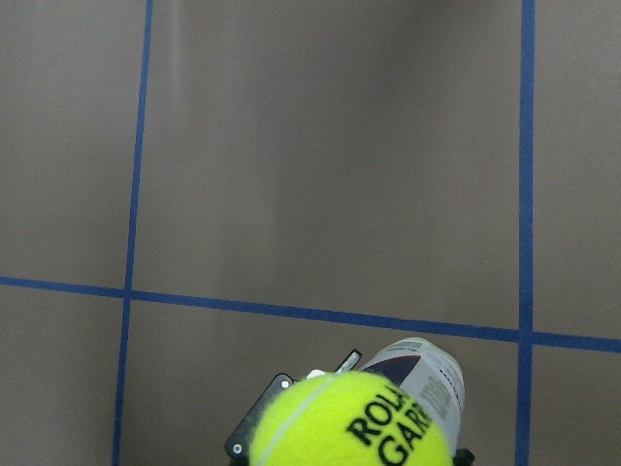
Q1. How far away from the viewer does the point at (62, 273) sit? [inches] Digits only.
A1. 21.3

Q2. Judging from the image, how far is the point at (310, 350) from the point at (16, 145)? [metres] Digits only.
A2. 0.476

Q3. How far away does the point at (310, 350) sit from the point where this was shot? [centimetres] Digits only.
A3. 41.8

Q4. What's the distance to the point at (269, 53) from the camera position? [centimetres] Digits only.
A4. 45.5

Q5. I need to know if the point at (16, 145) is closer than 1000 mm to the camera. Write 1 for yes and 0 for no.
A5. 1

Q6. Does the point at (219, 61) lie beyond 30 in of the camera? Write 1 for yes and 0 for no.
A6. 0

